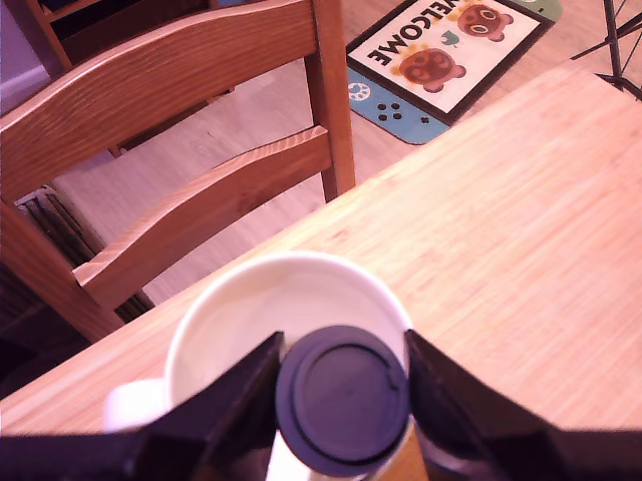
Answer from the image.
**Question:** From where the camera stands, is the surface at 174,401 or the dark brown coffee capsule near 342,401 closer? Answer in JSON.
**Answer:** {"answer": "dark brown coffee capsule near 342,401"}

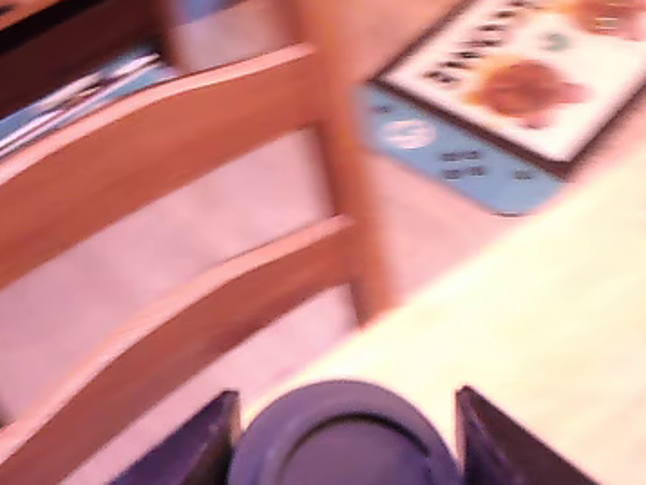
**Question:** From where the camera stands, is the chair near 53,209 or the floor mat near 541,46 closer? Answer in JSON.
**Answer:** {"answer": "chair"}

